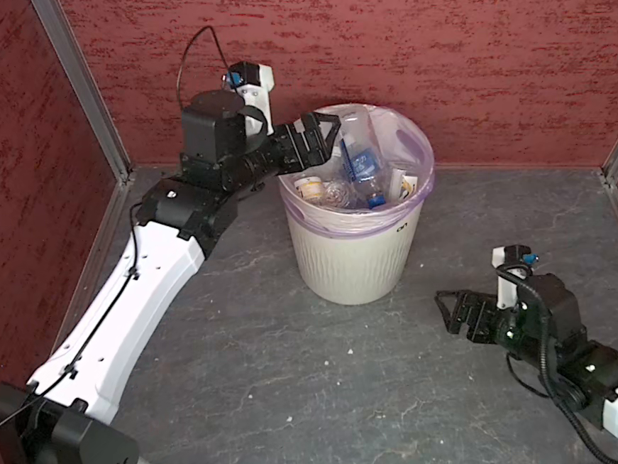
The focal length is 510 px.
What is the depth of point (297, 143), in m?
0.637
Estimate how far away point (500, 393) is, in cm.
89.9
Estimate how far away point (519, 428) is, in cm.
86.2
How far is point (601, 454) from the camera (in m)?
0.539
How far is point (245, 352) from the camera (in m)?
0.946
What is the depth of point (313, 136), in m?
0.638
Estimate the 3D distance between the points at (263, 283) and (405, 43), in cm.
55.4
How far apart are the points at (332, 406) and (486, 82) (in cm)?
71.2
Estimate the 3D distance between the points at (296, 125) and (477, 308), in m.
0.354
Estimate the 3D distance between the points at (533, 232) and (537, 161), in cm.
22.8
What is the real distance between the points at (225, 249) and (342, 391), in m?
0.398
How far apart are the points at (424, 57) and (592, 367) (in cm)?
66.7
